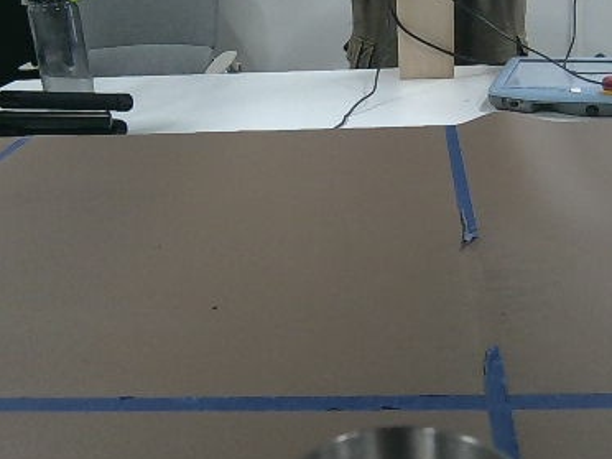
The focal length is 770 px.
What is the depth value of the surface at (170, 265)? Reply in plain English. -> Around 47.9 cm.
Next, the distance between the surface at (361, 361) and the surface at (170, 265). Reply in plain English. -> I get 15.9 cm.
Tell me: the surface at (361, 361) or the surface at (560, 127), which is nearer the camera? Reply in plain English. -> Closer: the surface at (361, 361)
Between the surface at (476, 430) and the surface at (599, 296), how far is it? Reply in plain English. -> Looks like 13.0 cm.
